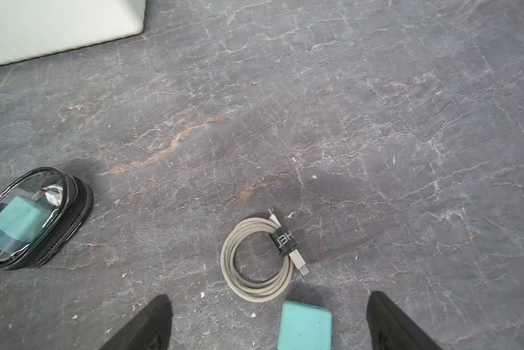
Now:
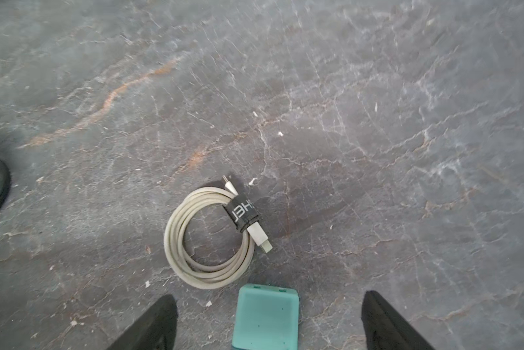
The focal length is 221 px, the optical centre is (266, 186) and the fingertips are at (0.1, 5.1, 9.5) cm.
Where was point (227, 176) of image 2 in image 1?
[271, 209]
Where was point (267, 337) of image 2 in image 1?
[306, 345]
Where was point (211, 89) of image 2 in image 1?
[258, 136]
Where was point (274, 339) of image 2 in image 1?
[312, 347]
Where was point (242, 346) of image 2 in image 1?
out of view
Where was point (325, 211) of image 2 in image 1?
[351, 243]
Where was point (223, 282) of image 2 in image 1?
[268, 298]
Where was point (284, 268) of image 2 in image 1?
[317, 290]
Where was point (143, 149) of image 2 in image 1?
[202, 182]
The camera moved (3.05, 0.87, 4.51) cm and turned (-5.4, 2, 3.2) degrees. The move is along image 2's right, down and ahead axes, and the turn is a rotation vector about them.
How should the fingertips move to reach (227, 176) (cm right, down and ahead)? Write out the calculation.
Match in image 1: (271, 209)
Lens distortion: small
Without the rotation = (271, 209) rotated by (5.4, -2, -3.2) degrees = (264, 188)
Disparity in x = 264 - 227 = 37 px
Pixels from centre = 264 - 266 = -2 px
Depth = (focal length * move right - pixels from centre * move ahead) / disparity = (221 * 3.05 - (-2) * 4.51) / 37 = (674.05 - (-9.02)) / 37 = 683.07 / 37 = 18.5 cm
Right of the camera = (x - centre x) * depth / focal length = (227 - 266) * 18.5 / 221 = -3.3 cm
Down from the camera = (y - centre y) * depth / focal length = (176 - 186) * 18.5 / 221 = -0.8 cm
Offset = (right, down, depth) - fingertips = (-3.3, -0.8, 18.5) - (0.1, 5.1, 9.5) = (-3.4, -5.9, 9.0) cm
If I closed now, would that point be between the fingertips? no
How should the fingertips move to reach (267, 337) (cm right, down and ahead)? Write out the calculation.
Match in image 1: (306, 345)
Lens distortion: small
Without the rotation = (306, 345) rotated by (5.4, -2, -3.2) degrees = (304, 312)
Disparity in x = 304 - 267 = 37 px
Pixels from centre = 304 - 266 = 38 px
Depth = (focal length * move right - pixels from centre * move ahead) / disparity = (221 * 3.05 - 38 * 4.51) / 37 = (674.05 - 171.38) / 37 = 502.67 / 37 = 13.6 cm
Right of the camera ≈ 0.0 cm
Down from the camera ≈ 8.7 cm
Offset = (right, down, depth) - fingertips = (0.0, 8.7, 13.6) - (0.1, 5.1, 9.5) = (-0.1, 3.6, 4.1) cm
If I closed now, would that point be between the fingertips? no
